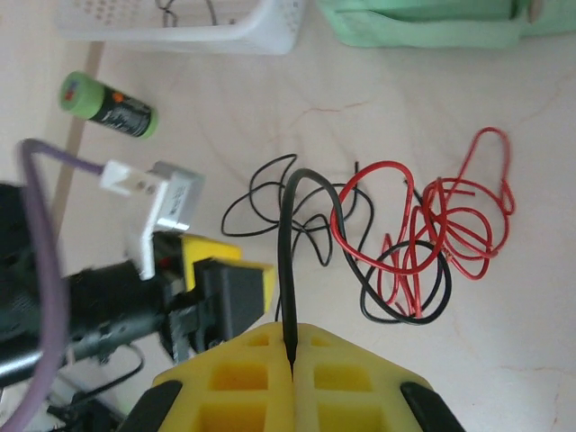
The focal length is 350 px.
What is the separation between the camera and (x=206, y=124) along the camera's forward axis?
1.459 feet

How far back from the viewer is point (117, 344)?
0.755ft

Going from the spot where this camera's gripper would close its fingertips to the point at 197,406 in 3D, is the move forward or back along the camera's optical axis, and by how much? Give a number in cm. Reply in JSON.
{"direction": "back", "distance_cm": 3.7}

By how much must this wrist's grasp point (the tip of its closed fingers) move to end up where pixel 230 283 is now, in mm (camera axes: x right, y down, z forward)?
(-38, 11, 143)

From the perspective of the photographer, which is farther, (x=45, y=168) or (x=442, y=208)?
(x=45, y=168)

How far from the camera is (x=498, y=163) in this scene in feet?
0.934

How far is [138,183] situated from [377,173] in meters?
0.209

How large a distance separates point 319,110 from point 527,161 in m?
0.193

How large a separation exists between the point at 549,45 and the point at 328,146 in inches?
7.71

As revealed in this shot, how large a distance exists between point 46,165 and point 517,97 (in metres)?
0.679

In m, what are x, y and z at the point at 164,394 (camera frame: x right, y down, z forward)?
(-0.021, 0.030, 0.059)

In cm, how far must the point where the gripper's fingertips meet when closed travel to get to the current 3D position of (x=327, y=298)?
25.4

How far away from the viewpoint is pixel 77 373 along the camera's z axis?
1.674 feet

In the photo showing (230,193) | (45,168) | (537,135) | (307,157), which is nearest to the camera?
(537,135)

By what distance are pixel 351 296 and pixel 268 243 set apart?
4.10 inches

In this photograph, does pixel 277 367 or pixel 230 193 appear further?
pixel 230 193

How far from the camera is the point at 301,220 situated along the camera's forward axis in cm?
36.4

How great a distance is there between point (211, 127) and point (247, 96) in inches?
2.43

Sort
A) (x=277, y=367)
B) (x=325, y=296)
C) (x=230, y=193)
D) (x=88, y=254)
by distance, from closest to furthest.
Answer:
1. (x=277, y=367)
2. (x=325, y=296)
3. (x=230, y=193)
4. (x=88, y=254)

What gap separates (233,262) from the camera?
255 mm

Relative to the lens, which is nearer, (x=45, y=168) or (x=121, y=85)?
(x=121, y=85)

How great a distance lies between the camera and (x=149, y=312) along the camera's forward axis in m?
0.236

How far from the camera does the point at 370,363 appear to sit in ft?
0.231

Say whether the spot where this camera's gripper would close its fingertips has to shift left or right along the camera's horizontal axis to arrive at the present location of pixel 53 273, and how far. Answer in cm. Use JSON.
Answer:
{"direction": "left", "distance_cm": 11.1}

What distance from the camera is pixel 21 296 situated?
0.537ft

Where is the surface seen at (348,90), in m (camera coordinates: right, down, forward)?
(0.063, -0.127, 0.357)

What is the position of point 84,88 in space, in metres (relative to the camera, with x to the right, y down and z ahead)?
(-0.232, -0.146, 0.402)
